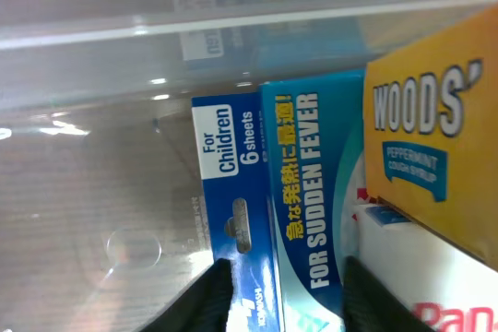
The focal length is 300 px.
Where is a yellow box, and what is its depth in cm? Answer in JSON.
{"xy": [468, 91], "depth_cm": 4.6}
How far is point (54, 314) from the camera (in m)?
0.12
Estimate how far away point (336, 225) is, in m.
0.09
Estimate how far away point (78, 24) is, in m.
0.10
